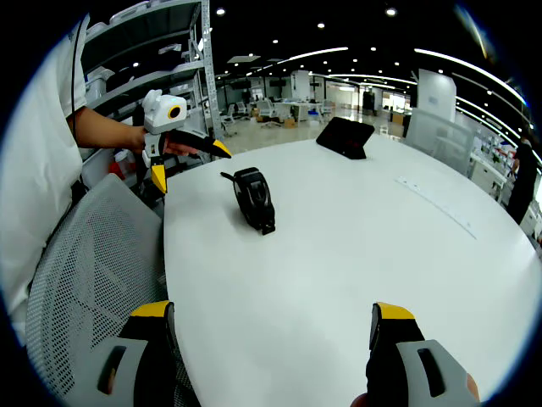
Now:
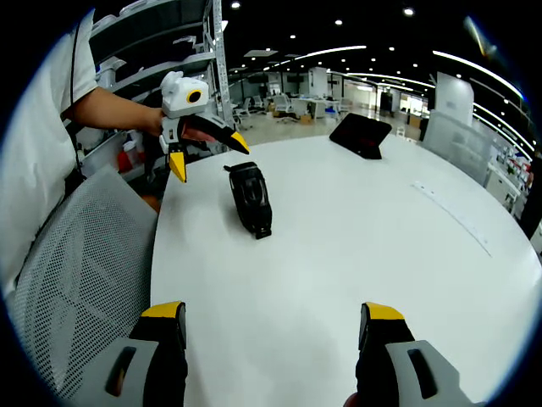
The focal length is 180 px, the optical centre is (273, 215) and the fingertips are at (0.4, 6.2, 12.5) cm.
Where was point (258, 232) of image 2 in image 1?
[264, 229]
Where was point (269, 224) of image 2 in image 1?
[272, 221]
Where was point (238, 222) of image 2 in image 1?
[243, 221]
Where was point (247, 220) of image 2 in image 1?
[253, 218]
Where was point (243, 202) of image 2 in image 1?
[249, 203]
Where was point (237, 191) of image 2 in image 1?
[243, 193]
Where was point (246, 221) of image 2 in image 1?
[252, 220]
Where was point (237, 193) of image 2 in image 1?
[243, 195]
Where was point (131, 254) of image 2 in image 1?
[143, 260]
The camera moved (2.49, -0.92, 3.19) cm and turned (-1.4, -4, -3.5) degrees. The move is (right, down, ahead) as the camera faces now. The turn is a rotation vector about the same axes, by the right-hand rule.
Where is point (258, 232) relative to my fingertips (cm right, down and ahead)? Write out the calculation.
Match in image 1: (264, 229)
Lens distortion: small
Without the rotation = (264, 229) rotated by (1.4, 4, 3.5) degrees = (276, 224)
Parallax in x = 276 − 258 = 18 px
Pixels from centre = 276 − 273 = 3 px
Depth = (focal length × move right − pixels from centre × move ahead) / parallax = (180 × 2.49 − 3 × 3.19) / 18 = (448.2 − 9.57) / 18 = 438.63 / 18 = 24.4 cm
Right of the camera = (x − centre x) × depth / focal length = (258 − 273) × 24.4 / 180 = -2.0 cm
Down from the camera = (y − centre y) × depth / focal length = (232 − 215) × 24.4 / 180 = 2.3 cm
Offset = (right, down, depth) − fingertips = (-2.0, 2.3, 24.4) − (0.4, 6.2, 12.5) = (-2.4, -3.9, 11.9) cm
Is that point where the fingertips would close? no
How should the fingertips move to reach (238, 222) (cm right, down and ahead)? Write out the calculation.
Match in image 1: (243, 221)
Lens distortion: small
Without the rotation = (243, 221) rotated by (1.4, 4, 3.5) degrees = (256, 215)
Parallax in x = 256 − 238 = 18 px
Pixels from centre = 256 − 273 = -17 px
Depth = (focal length × move right − pixels from centre × move ahead) / parallax = (180 × 2.49 − (-17) × 3.19) / 18 = (448.2 − (-54.23)) / 18 = 502.43 / 18 = 27.9 cm
Right of the camera = (x − centre x) × depth / focal length = (238 − 273) × 27.9 / 180 = -5.4 cm
Down from the camera = (y − centre y) × depth / focal length = (222 − 215) × 27.9 / 180 = 1.1 cm
Offset = (right, down, depth) − fingertips = (-5.4, 1.1, 27.9) − (0.4, 6.2, 12.5) = (-5.8, -5.1, 15.4) cm
Is that point where the fingertips would close? no
